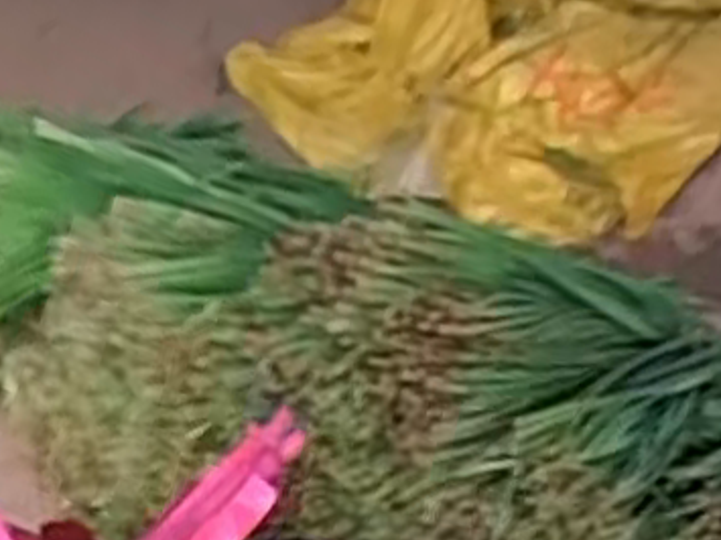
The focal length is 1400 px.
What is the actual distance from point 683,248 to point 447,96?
37.9 cm

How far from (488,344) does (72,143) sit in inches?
20.75

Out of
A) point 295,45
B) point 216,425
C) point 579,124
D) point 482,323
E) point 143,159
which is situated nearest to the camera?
point 482,323

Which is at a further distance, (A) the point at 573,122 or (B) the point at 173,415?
(A) the point at 573,122

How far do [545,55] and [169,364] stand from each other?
95.7cm

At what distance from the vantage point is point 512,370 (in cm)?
77.7

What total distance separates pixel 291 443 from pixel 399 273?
0.112 meters

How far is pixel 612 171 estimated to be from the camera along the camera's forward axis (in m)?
1.503

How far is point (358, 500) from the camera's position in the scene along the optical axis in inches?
32.93

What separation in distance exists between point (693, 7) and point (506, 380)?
1216 mm

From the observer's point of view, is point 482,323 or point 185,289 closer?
point 482,323

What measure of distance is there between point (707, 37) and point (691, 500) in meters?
1.142

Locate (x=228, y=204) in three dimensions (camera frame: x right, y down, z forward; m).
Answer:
(-0.106, -0.053, 1.146)

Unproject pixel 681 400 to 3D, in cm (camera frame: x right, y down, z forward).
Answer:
(18.8, 7.7, 81.0)

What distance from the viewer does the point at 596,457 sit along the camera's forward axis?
2.422ft

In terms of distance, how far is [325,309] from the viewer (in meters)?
0.800

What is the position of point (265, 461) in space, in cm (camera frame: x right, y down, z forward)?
(-5.0, 10.2, 74.7)

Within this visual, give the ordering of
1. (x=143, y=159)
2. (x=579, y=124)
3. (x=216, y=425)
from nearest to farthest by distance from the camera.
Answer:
(x=216, y=425), (x=143, y=159), (x=579, y=124)

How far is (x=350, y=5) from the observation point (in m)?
2.086

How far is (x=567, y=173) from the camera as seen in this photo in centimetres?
151.5

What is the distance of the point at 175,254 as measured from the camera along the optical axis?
89.1 cm

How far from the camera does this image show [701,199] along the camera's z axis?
151.0cm

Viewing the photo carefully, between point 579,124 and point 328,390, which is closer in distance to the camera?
point 328,390
